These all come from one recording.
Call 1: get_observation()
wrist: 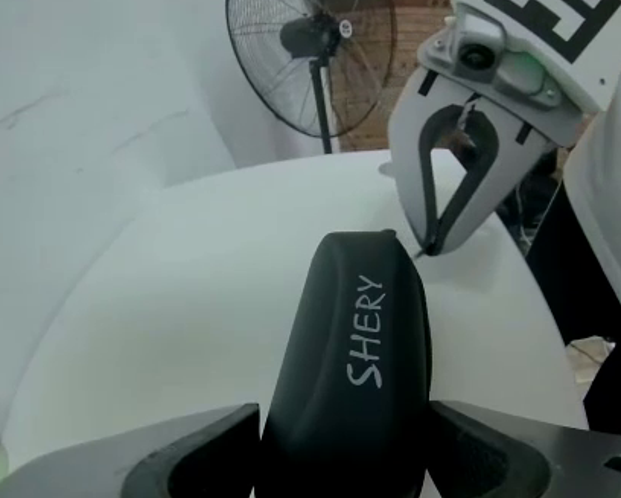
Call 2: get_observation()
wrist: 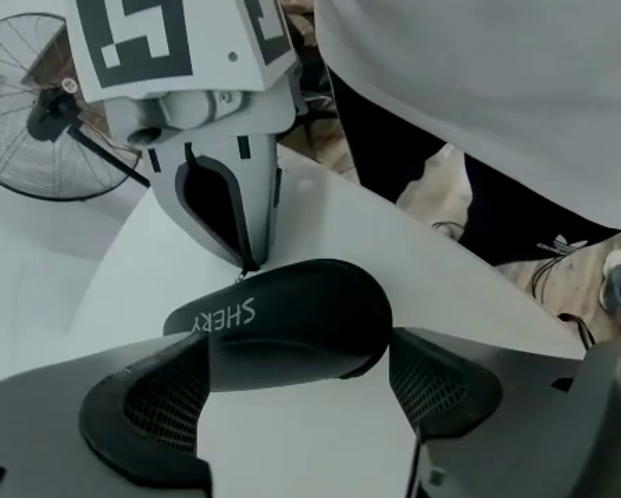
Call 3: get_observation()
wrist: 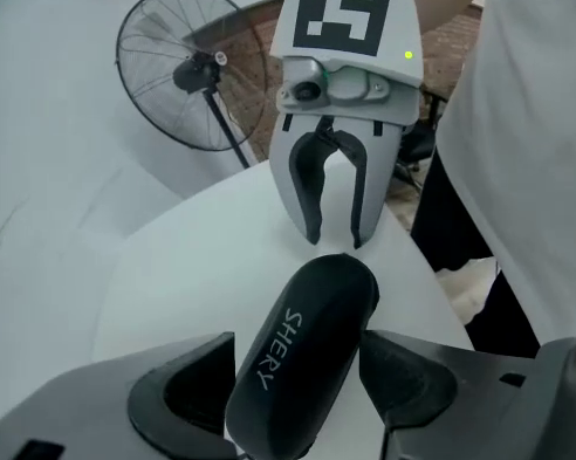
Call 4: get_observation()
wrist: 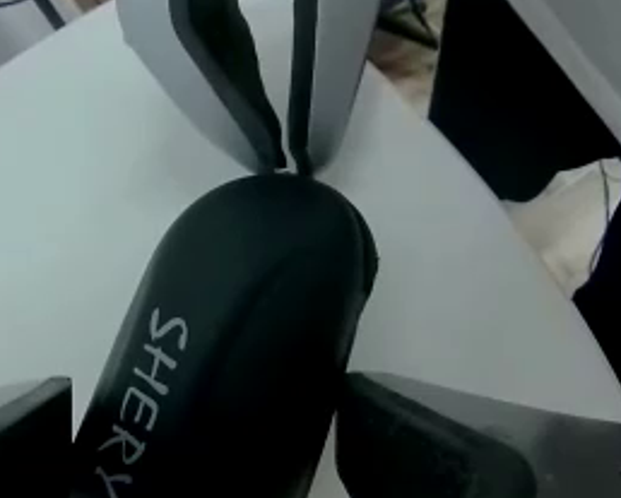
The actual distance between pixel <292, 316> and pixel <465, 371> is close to 0.070 meters.
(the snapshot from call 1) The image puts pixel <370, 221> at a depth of 0.233 meters.
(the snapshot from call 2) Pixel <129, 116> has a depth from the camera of 0.059 meters.
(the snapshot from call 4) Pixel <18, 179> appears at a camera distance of 0.184 meters.
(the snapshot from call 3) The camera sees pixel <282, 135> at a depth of 0.136 meters.
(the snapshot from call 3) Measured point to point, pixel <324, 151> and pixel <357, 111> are 0.050 meters apart.
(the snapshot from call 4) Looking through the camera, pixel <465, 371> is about 0.131 meters away.
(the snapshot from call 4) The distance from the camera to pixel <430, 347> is 0.135 meters.
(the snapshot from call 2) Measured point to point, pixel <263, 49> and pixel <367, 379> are 0.177 meters apart.
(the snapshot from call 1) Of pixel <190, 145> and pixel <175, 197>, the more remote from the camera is pixel <190, 145>.
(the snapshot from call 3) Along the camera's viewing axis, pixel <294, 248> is 0.206 meters out.
